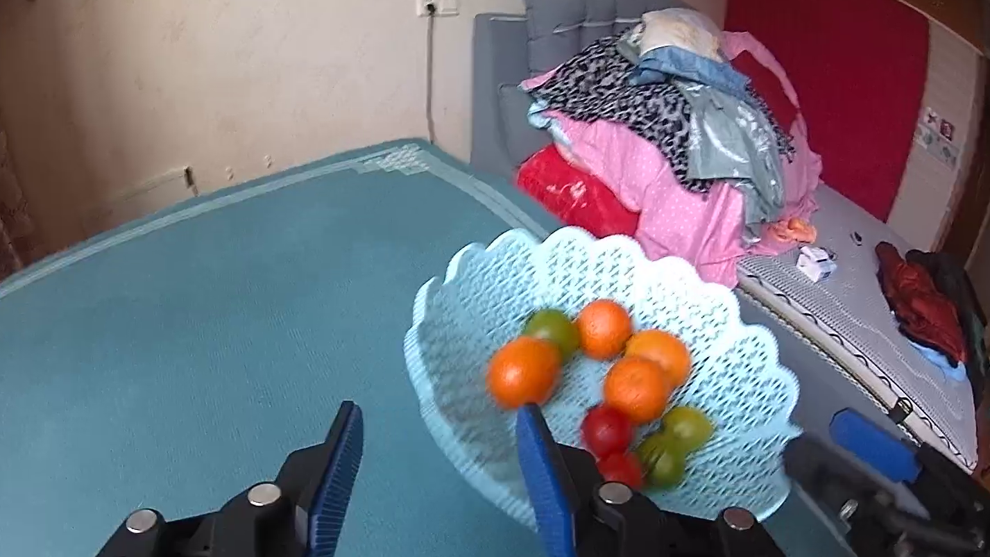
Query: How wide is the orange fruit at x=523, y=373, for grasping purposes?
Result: It's about 3.6 centimeters across.
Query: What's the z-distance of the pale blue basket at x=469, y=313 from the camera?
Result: It's about 23.8 centimeters away.
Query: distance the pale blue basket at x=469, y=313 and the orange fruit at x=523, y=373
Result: It comes to 5.0 centimeters.
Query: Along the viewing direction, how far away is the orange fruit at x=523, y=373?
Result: Close to 20.6 centimeters.
